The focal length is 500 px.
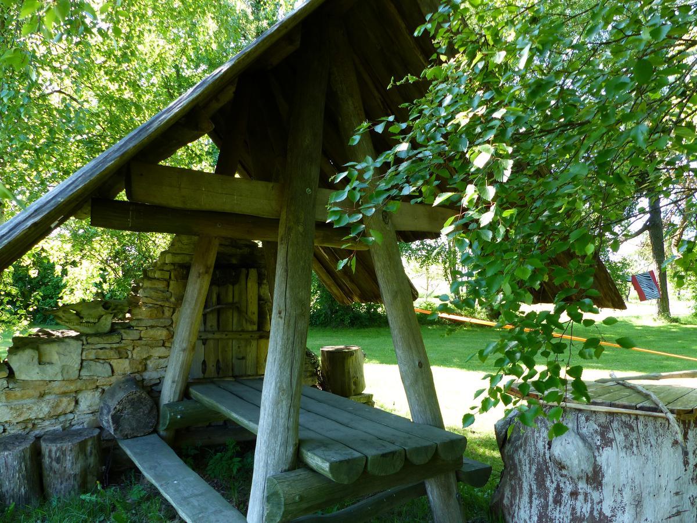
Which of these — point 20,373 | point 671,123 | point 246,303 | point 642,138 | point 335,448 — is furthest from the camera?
point 246,303

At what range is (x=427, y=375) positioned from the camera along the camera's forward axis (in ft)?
11.5

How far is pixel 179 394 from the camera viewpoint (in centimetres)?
459

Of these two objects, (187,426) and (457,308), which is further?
(187,426)

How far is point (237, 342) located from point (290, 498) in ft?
9.81

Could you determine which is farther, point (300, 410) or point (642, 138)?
point (300, 410)

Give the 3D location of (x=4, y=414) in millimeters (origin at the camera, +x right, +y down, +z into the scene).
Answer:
(-2977, 1324, 4289)

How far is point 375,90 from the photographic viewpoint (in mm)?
4434

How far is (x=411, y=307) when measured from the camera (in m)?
3.55

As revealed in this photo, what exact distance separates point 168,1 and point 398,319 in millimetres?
7511

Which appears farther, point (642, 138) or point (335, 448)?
point (335, 448)

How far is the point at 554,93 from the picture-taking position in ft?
6.28

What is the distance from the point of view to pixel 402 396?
801 cm

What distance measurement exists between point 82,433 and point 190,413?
3.14 feet

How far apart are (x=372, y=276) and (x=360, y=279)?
0.22 meters

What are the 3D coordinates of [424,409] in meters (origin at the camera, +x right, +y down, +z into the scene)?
(0.54, 1.05, 3.50)

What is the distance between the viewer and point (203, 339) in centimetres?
528

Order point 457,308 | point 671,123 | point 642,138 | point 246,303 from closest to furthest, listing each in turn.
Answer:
point 642,138 < point 457,308 < point 671,123 < point 246,303

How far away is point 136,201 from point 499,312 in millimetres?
2367

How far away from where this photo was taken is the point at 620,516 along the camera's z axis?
3098 millimetres

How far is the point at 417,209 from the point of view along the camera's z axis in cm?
404

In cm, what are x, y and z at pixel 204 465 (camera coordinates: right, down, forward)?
(-144, 204, 496)

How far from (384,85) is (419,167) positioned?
283 centimetres
